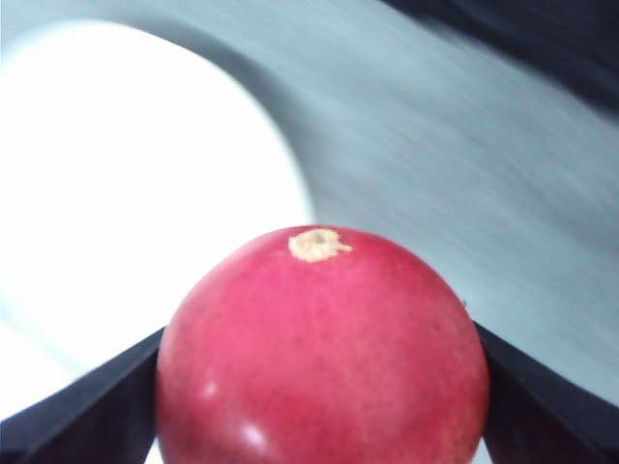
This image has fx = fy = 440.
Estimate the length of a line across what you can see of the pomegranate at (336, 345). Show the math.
Real span ≈ 6.4 cm
Edges: (162, 345), (480, 345)
Span in pixels = 480 - 162 = 318 px
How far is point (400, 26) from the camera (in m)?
0.203
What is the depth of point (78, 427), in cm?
7.1
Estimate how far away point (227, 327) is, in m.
0.077
